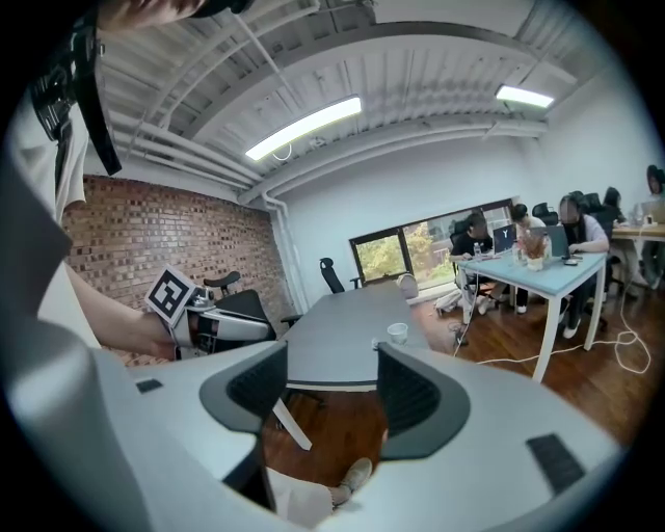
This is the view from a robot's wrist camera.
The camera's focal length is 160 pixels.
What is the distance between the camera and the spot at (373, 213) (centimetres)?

254

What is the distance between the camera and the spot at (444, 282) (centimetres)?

260

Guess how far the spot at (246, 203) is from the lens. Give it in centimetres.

224

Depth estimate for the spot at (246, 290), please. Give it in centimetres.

139

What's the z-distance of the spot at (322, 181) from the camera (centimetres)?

262

